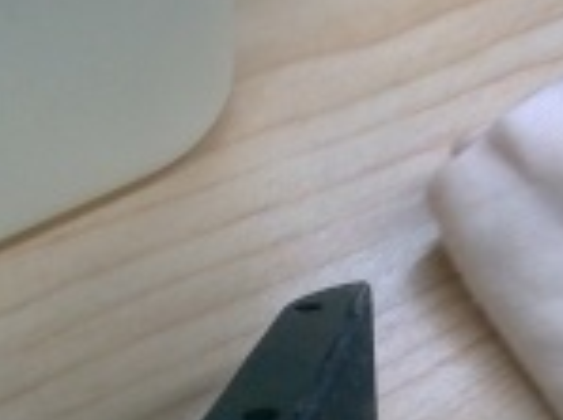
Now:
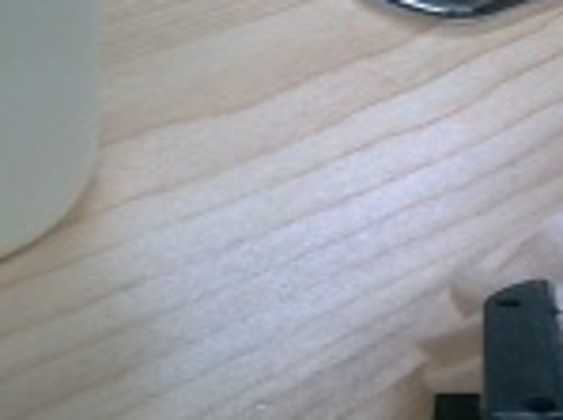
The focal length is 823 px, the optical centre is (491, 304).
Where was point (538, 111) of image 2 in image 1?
out of view
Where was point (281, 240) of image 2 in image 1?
[412, 169]
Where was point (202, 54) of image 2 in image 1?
out of view
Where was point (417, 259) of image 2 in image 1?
hidden
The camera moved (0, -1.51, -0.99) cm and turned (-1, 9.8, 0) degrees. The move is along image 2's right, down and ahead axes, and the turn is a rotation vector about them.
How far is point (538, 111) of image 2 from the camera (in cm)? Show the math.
Match in image 1: out of view, so can't triangulate
Estimated depth ≈ 19.4 cm
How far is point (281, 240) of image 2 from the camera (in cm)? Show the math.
Match in image 1: (412, 169)
Lens distortion: small
Corrected for the turn = (412, 169) rotated by (1, -9.8, 0) degrees = (266, 150)
Shift in y = 150 - 240 = -90 px
Pixels from centre = 150 - 304 = -154 px
Depth = (focal length × move down - pixels from centre × move ahead) / shift = (823 × (-1.51) - (-154) × (-0.99)) / (-90) = (-1242.73 - 152.46) / (-90) = -1395.19 / (-90) = 15.5 cm
